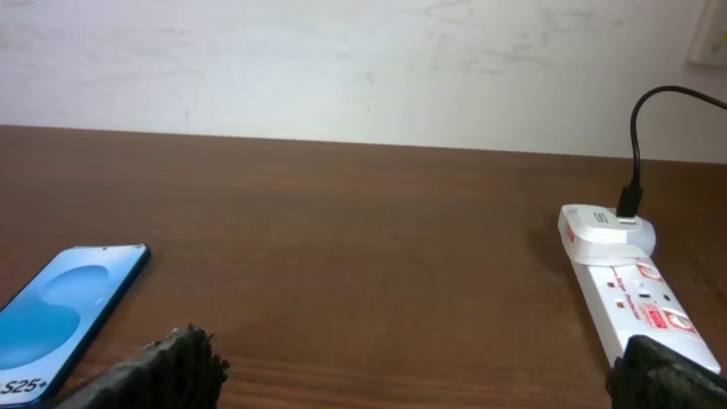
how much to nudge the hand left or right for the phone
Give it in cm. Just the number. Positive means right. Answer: -26.3
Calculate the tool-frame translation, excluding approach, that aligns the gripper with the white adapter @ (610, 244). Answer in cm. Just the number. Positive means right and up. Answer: +15.2, -10.7
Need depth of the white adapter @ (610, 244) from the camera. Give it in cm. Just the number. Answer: 34.4
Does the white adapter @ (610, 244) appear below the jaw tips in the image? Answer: no
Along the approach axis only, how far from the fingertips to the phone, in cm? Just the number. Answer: 16.8
